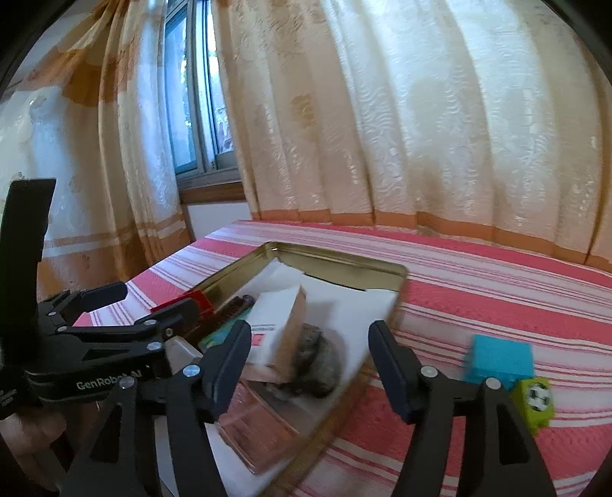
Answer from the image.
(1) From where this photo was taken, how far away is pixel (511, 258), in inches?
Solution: 12 in
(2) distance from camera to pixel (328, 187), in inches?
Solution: 19 in
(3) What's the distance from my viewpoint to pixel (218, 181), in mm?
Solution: 750 mm
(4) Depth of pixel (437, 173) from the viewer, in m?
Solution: 0.36 m
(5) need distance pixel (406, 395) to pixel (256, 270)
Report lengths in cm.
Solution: 27 cm
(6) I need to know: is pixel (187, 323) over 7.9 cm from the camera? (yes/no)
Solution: Yes
